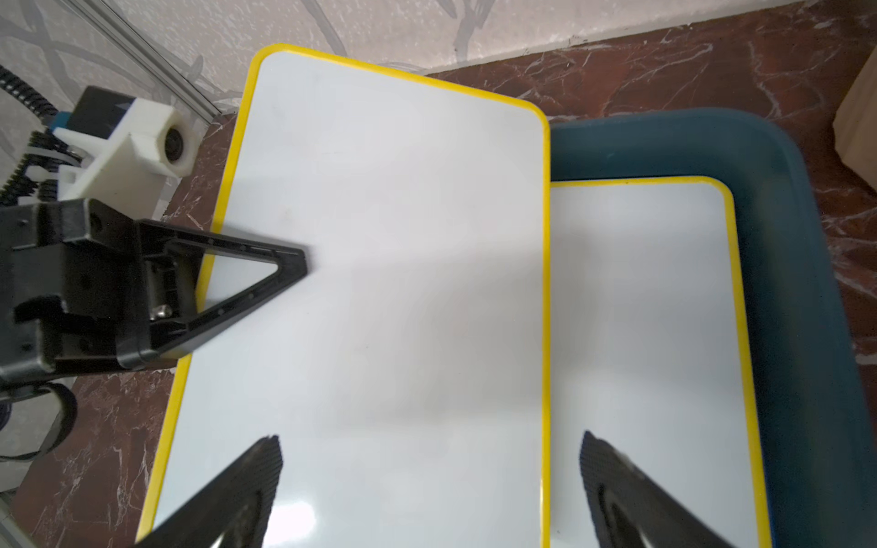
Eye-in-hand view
Q: Does the whiteboard near x=650, y=347 lie closer than 10 cm to the tips of the claw? Yes or no?
A: No.
Q: The shallow teal plastic storage box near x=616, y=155 within 60 cm of the fingers' ends? Yes or no?
A: Yes.
